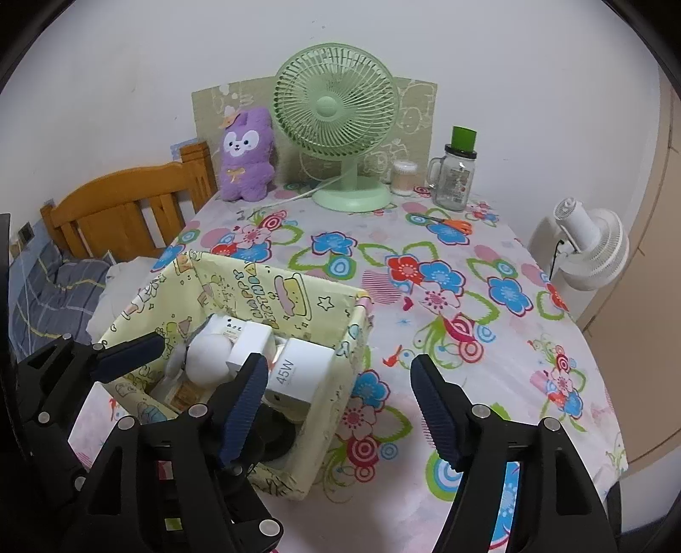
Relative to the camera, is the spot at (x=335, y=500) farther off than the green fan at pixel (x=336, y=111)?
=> no
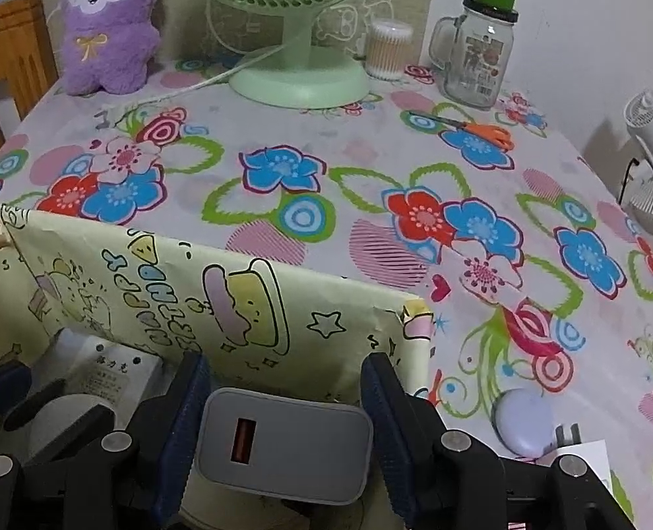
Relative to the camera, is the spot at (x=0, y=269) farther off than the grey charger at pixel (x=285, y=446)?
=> yes
